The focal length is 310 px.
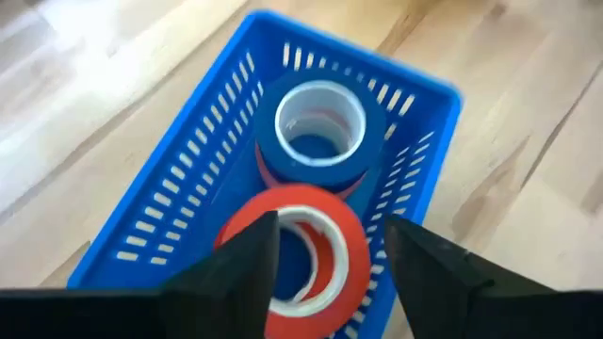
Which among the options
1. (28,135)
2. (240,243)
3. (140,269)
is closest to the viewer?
(240,243)

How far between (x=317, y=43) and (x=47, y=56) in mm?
215

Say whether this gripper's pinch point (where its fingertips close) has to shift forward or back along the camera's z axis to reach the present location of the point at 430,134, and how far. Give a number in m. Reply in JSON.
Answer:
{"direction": "forward", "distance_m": 0.053}

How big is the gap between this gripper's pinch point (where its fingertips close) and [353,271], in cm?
4.0

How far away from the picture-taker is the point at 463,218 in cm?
20.7

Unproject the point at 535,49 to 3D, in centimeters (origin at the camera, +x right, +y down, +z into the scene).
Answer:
(20.1, -10.7, 26.2)

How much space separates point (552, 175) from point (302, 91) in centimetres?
19.5

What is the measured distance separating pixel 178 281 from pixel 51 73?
253mm

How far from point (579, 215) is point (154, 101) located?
31.7cm

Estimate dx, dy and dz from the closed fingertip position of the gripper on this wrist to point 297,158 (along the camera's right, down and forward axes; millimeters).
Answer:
(-14, -26, 50)

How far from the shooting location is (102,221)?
19.4 cm

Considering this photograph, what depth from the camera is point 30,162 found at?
0.205 m

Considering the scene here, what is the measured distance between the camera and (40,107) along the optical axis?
21.8 cm

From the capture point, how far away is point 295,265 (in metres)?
0.181

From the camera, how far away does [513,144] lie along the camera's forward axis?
229mm

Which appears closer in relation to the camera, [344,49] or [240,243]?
[240,243]

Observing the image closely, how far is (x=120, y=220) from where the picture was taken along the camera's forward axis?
0.140m

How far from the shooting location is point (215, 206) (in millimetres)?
198

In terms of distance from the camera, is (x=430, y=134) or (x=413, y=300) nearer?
(x=413, y=300)

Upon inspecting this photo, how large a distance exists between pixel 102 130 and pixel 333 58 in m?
0.169

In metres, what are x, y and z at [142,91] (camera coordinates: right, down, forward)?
(-0.121, -0.061, 0.228)

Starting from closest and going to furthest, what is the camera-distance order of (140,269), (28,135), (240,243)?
(240,243) < (140,269) < (28,135)

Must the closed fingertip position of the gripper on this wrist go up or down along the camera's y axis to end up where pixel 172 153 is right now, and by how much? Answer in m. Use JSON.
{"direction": "up", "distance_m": 0.029}

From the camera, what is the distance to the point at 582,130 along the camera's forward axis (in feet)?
0.768

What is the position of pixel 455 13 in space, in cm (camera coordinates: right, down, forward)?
(13.6, -14.3, 27.1)

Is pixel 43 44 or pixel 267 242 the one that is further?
pixel 43 44

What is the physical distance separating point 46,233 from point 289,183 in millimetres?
161
